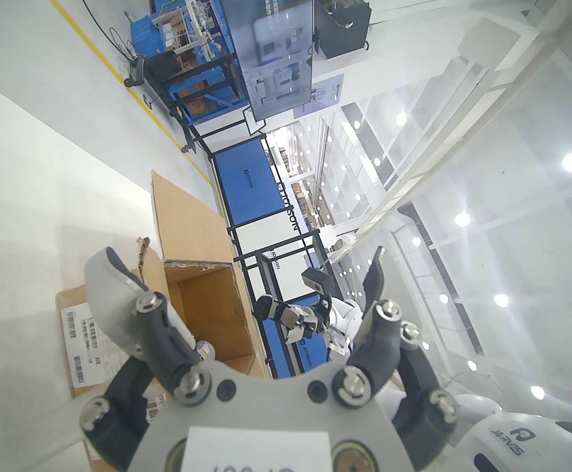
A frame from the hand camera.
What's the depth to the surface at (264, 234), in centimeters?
~346.5 centimeters.
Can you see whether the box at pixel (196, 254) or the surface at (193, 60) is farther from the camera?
The surface at (193, 60).
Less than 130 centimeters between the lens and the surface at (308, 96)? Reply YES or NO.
NO.
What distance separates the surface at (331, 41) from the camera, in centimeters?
~291.7 centimeters.
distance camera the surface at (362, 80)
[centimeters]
~344.4 centimeters.
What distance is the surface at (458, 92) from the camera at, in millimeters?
~3863 millimeters.
